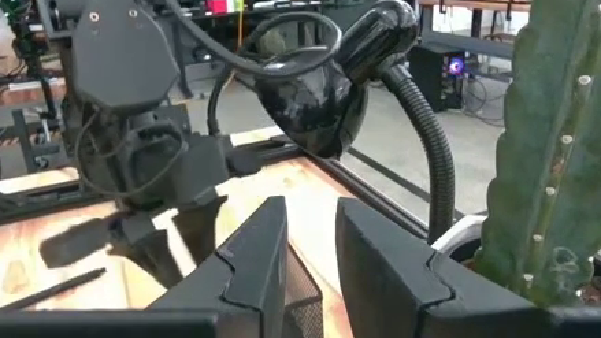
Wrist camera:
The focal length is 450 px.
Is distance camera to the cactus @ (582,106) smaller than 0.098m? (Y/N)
N.
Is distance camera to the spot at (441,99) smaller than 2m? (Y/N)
N.
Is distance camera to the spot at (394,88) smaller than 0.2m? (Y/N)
N.
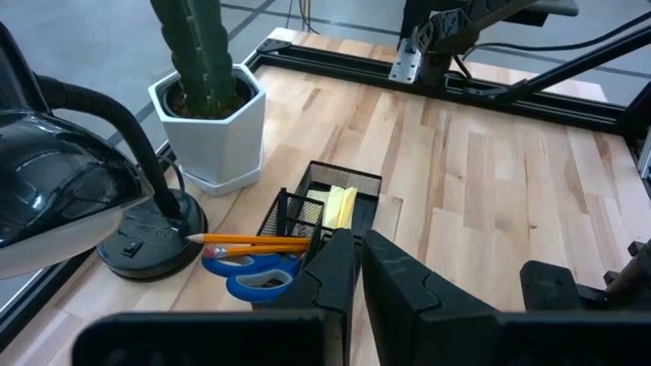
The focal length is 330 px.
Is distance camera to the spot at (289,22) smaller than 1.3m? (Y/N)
N.
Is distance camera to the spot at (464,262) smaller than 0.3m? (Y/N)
N.
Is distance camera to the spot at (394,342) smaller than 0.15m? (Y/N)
Y.
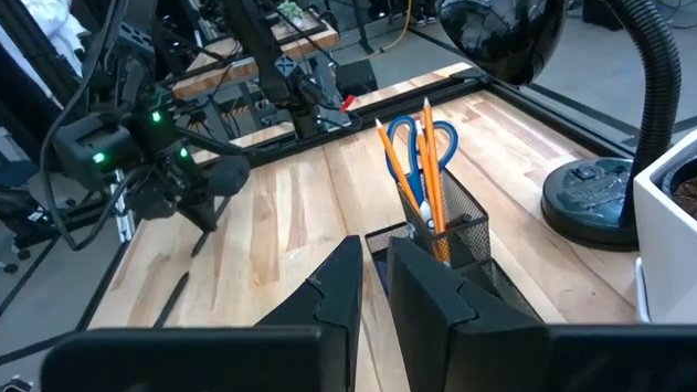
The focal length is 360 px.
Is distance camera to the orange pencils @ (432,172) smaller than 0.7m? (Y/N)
Y.
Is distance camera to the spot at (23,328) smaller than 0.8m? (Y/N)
N.
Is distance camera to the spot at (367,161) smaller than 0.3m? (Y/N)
N.
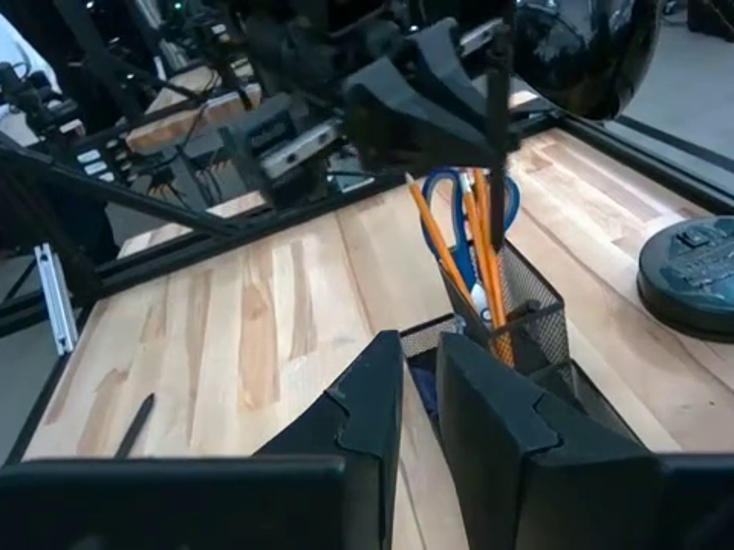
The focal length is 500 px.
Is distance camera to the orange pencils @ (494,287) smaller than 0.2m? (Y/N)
N.
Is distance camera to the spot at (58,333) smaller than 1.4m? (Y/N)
Y.
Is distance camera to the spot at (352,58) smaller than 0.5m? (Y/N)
Y.
